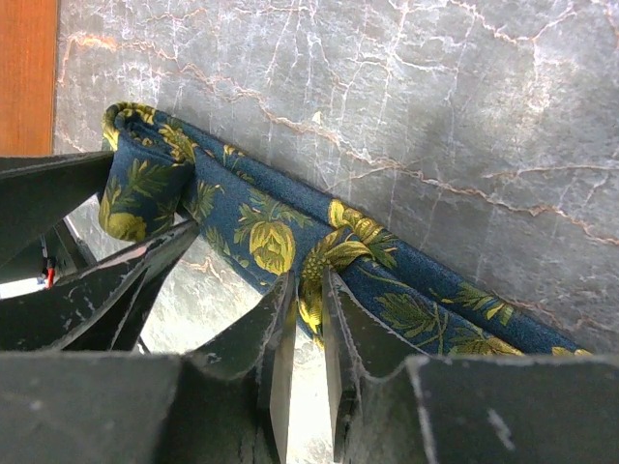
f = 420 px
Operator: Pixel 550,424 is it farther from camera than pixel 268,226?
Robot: No.
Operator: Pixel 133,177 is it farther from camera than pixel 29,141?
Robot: No.
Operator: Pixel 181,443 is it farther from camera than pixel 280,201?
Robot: No.
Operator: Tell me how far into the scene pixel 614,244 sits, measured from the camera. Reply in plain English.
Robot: Pixel 614,244 lies at roughly 0.098 m from the camera.
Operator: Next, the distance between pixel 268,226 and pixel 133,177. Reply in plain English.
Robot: Measured point to point, pixel 268,226 and pixel 133,177 are 0.066 m apart.
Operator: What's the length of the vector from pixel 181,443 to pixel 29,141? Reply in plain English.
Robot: Pixel 29,141 lies at a distance from pixel 181,443 of about 0.407 m.
